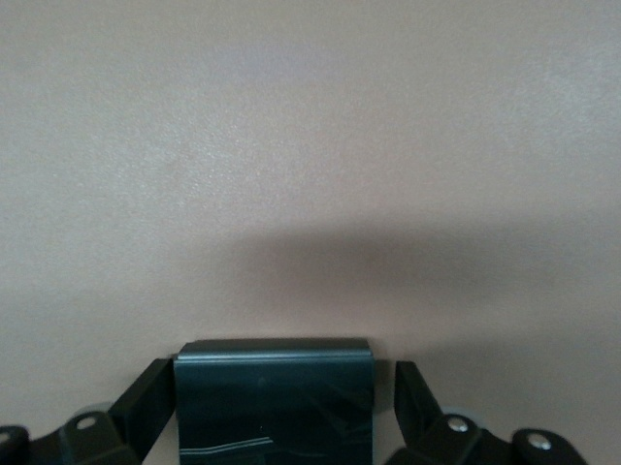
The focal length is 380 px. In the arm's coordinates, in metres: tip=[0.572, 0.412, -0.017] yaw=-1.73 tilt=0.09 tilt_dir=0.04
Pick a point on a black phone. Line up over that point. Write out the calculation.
Black phone: at (277, 397)
Going straight down, the gripper lands at: (288, 370)
Offset right in the image ~ -0.002 m
Offset up in the image ~ 0.004 m
Image right, in the arm's axes = (cos(yaw), sin(yaw)) = (cos(-1.73), sin(-1.73)) = (-0.159, -0.987)
Image up, in the arm's axes = (-sin(yaw), cos(yaw)) = (0.987, -0.159)
Move = offset right * image right + offset up * image up = -0.002 * (-0.159, -0.987) + 0.004 * (0.987, -0.159) = (0.004, 0.001) m
New position = tip + move = (0.572, 0.412) + (0.004, 0.001) = (0.576, 0.413) m
Length of the move = sqrt(0.004**2 + 0.001**2) = 0.004 m
Lined up before the move (within 0.02 m)? 0.004 < 0.02, so yes
